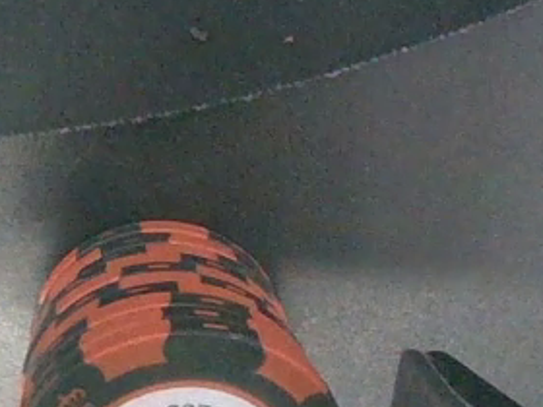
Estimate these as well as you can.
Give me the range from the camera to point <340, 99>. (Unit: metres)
about 0.113 metres

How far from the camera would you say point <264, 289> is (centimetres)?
about 11.2 centimetres

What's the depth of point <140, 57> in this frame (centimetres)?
about 10.3 centimetres

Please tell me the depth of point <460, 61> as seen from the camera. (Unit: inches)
about 4.5 inches

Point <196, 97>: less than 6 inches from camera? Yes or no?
yes

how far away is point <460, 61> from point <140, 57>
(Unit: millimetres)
about 46 millimetres

